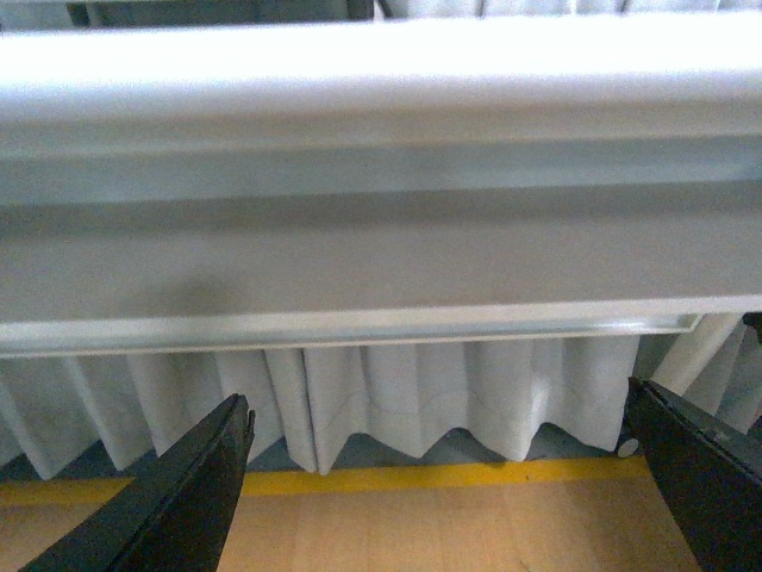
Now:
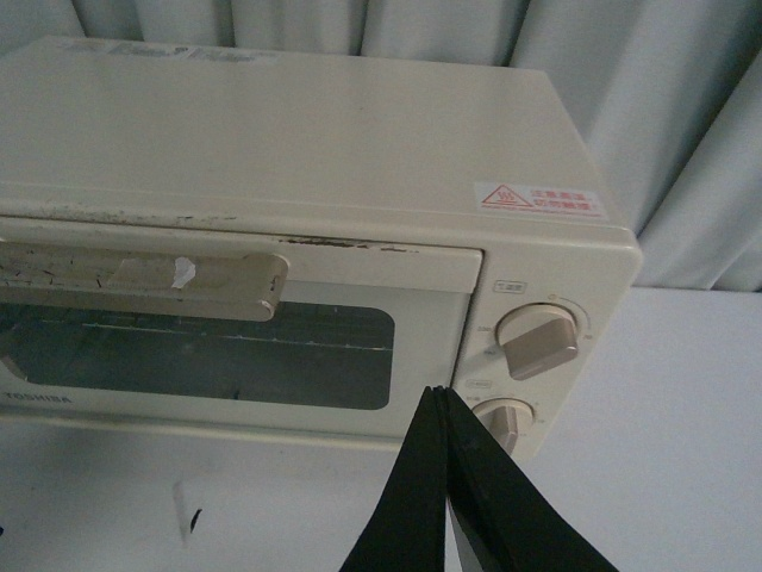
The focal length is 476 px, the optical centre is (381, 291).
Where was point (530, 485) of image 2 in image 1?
on the gripper
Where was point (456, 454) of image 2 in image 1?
on the gripper
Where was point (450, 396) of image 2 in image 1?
on the gripper
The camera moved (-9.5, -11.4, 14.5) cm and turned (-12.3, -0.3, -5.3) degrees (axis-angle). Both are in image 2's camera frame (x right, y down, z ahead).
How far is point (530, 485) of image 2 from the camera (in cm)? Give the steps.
In image 1: it moves with the camera, so can't triangulate
Depth by eye: about 7.0 cm
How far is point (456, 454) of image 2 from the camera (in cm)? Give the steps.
In image 1: it moves with the camera, so can't triangulate
Depth by eye: about 7.8 cm
